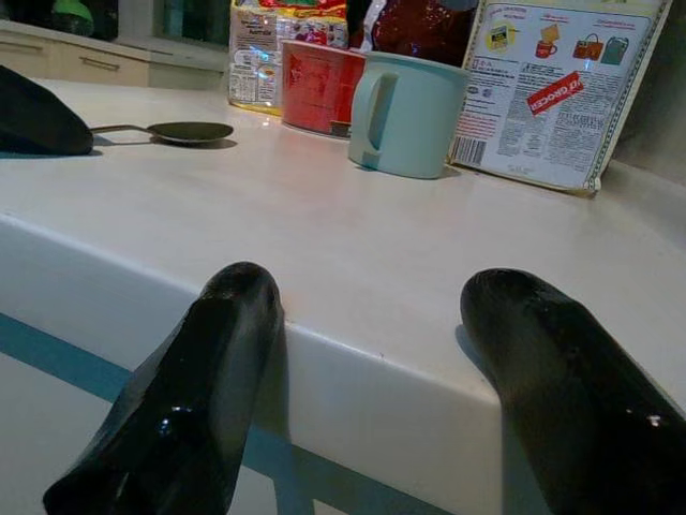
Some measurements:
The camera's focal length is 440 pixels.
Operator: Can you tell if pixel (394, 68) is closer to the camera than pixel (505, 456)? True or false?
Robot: False.
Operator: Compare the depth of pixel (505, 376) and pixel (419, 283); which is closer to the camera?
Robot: pixel (505, 376)
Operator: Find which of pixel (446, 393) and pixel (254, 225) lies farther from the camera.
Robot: pixel (254, 225)
